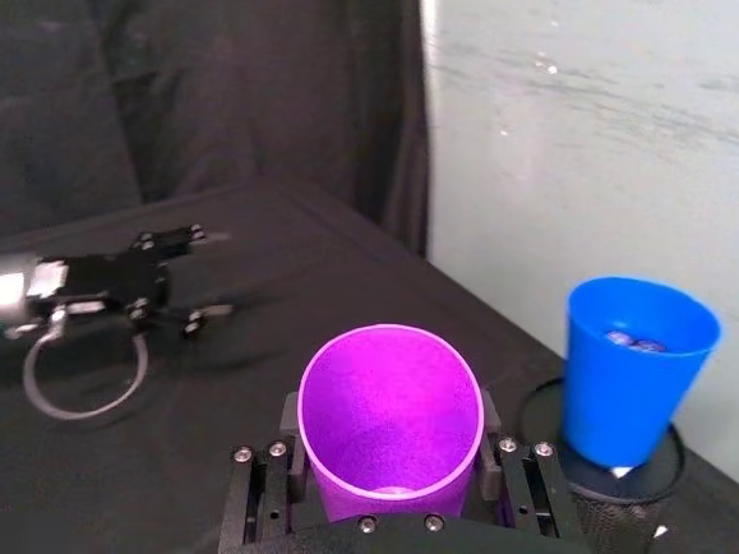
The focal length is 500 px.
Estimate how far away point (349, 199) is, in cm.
97.8
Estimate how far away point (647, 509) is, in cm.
23.9
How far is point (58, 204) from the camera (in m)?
0.744
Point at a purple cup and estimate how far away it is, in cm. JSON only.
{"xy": [391, 401], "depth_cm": 17.0}
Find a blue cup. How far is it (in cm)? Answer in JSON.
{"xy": [642, 337], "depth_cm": 26.3}
